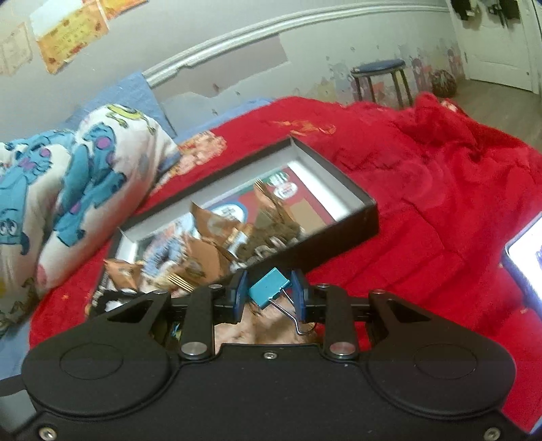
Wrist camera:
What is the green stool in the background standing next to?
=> The stool is dark rather than green, and it stands near the wall.
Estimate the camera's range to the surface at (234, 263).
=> about 23.1 cm
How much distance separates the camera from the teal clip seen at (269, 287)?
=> about 12.3 cm
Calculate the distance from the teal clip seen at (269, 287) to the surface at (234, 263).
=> about 11.3 cm
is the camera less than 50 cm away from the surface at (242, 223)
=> yes
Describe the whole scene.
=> A shallow dark-sided box filled with crumpled brown and clear material sits on a bed with rumpled red fabric, beside a white pillow with a blue and yellow pattern. In the foreground, black gripper jaws hold a small teal object with a wire loop. Behind the bed are a pale, worn wall, a dark stool and a white door.
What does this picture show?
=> A black gripper holds a small teal item with a metal wire loop in front of a shallow box of crumpled brown and clear material on a bed.
